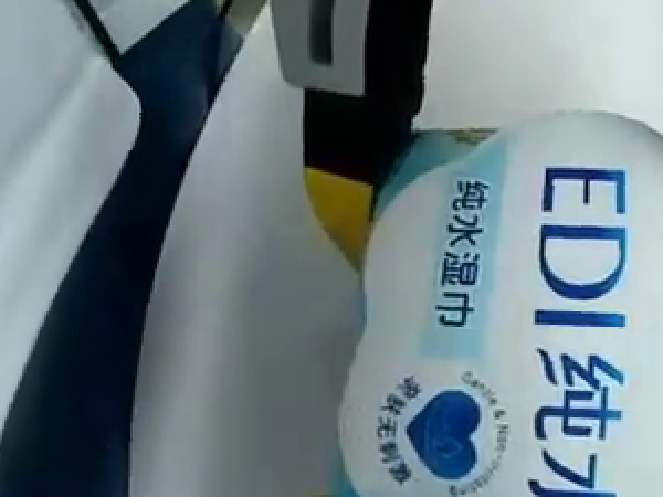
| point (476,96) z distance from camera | 186 millimetres |
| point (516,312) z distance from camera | 77 millimetres |
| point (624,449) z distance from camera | 59 millimetres |
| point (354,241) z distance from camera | 126 millimetres |
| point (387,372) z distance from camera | 85 millimetres |
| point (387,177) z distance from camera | 112 millimetres |
